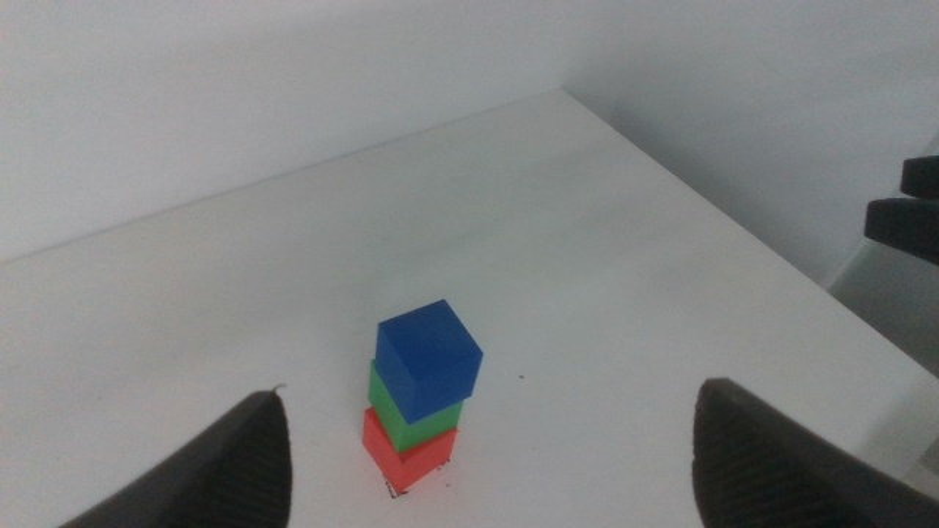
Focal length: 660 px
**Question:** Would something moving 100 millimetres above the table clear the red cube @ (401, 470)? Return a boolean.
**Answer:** true

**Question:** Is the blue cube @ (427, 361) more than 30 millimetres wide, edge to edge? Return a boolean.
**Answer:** true

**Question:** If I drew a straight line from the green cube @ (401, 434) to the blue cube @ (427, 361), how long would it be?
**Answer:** Close to 65 millimetres.

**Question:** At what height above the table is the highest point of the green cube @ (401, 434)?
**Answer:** It reaches 100 millimetres.

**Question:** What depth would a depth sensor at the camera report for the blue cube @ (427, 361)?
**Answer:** 406 millimetres, roughly.

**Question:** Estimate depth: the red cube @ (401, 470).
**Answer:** It's roughly 470 millimetres from the lens.

